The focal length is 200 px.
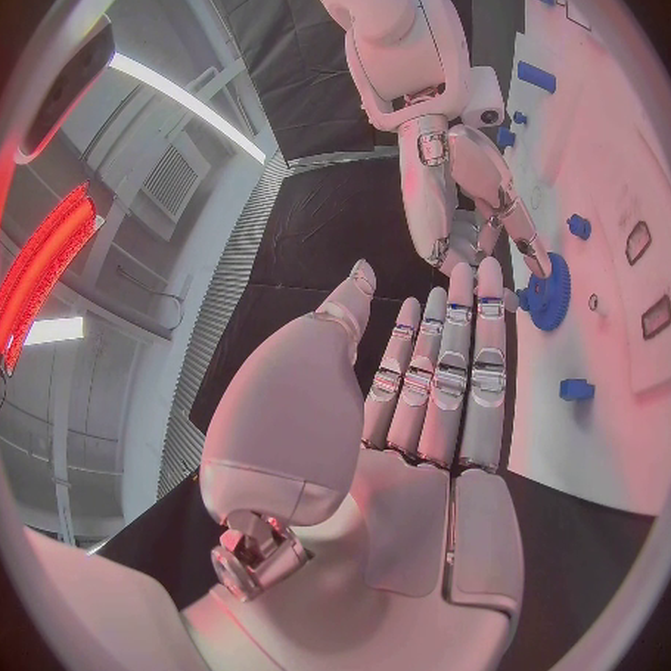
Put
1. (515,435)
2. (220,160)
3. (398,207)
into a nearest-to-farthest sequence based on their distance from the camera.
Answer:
(515,435) < (398,207) < (220,160)

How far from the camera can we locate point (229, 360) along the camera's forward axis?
94.6 cm

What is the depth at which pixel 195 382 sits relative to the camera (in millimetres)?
1091

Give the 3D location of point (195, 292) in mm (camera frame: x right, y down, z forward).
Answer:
(-1100, -265, 1339)

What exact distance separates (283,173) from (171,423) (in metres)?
1.67

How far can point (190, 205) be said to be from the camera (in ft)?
5.41

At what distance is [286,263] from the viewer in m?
1.00

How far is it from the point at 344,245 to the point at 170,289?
1663 millimetres

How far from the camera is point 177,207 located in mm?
1465

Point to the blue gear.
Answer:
[547, 292]

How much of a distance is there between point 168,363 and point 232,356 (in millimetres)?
835

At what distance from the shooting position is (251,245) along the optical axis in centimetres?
118.9

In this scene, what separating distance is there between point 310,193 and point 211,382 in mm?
1020

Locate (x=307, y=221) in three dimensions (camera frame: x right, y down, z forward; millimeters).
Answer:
(-156, -496, 1020)

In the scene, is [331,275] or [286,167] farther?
[286,167]

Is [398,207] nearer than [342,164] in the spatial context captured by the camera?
Yes

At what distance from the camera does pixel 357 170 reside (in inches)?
39.23

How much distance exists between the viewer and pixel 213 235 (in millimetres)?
1470
